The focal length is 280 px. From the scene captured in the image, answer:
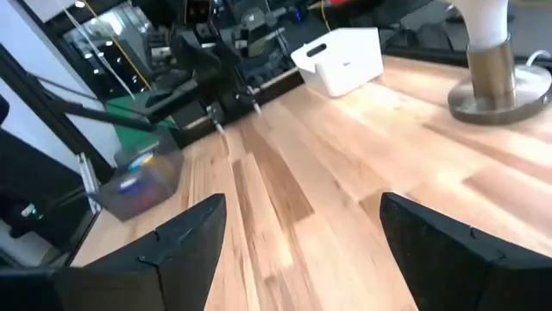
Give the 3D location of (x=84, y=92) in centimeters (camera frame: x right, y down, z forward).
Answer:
(-230.4, -72.3, 322.3)

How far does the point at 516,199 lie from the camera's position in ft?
0.758

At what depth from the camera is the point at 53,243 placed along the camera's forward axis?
2.603m

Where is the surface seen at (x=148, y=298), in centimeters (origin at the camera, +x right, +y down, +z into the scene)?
(-2.6, 2.9, 5.5)

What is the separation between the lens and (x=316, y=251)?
0.277 metres

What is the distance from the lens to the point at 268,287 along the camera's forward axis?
26.7cm

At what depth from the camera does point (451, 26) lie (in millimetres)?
2853

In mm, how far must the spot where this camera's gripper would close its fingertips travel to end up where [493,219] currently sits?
203

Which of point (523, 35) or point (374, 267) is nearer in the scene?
point (374, 267)

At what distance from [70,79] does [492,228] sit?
3.955 meters

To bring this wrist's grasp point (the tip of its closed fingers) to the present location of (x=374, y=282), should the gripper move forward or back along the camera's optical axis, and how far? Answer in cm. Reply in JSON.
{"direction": "forward", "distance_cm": 11.8}

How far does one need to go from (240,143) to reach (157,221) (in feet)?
0.713

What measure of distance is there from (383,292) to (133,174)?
45.5cm

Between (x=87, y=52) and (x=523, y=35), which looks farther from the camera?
(x=87, y=52)

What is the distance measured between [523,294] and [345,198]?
272 mm

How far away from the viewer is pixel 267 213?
14.08 inches

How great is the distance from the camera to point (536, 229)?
20.6cm

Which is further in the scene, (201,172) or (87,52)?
(87,52)

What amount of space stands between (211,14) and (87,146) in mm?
448

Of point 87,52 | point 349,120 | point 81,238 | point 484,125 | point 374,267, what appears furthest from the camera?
point 87,52

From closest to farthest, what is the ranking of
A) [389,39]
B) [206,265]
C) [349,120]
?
[206,265], [349,120], [389,39]

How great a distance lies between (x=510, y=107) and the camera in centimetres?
29.8

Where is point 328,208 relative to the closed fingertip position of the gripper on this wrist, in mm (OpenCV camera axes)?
(43, 43, 209)

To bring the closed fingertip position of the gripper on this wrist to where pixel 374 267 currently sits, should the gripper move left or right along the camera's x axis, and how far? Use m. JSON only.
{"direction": "right", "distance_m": 0.069}

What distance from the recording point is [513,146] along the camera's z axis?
276 millimetres

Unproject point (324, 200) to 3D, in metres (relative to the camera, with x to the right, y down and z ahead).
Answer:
(0.052, 0.055, 0.332)

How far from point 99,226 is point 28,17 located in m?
3.646
